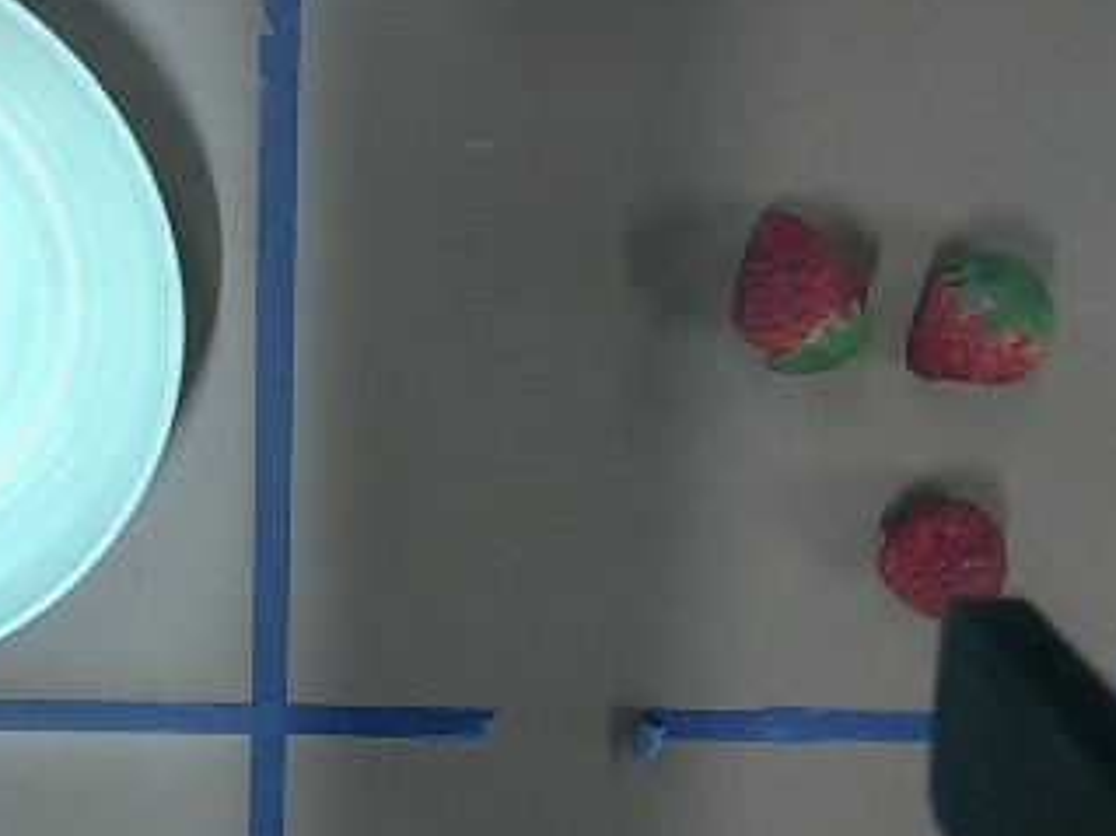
The strawberry @ 799,295: how wide in millimeters? Digits only. 36
Depth estimate for the strawberry @ 799,295, please. Give it in millimeters. Digits only. 387
